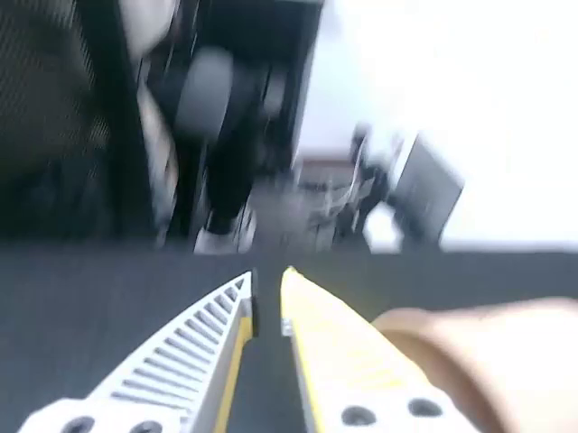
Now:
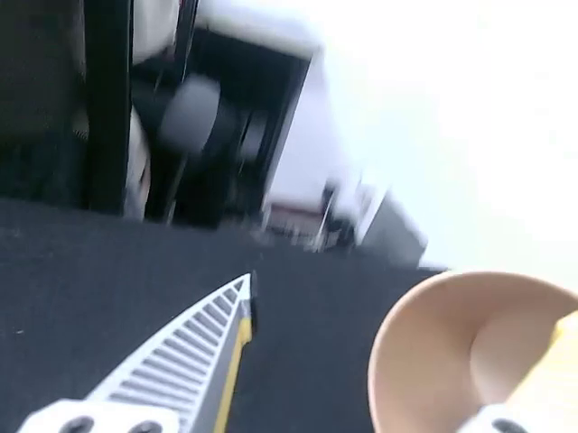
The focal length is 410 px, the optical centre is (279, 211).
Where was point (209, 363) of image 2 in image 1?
on the gripper
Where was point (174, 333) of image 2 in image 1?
on the gripper
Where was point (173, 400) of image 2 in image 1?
on the gripper
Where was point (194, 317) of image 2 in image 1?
on the gripper
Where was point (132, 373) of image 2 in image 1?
on the gripper
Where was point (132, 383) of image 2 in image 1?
on the gripper
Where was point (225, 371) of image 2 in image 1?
on the gripper
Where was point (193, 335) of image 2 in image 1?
on the gripper
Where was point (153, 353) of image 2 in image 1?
on the gripper
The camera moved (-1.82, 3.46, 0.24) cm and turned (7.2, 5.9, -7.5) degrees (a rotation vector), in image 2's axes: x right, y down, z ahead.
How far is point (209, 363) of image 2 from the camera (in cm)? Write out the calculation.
Same point in image 1: it moves with the camera, so can't triangulate
Depth ≈ 9.3 cm
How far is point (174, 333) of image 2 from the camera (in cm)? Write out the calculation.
Same point in image 1: it moves with the camera, so can't triangulate
Depth ≈ 9.9 cm
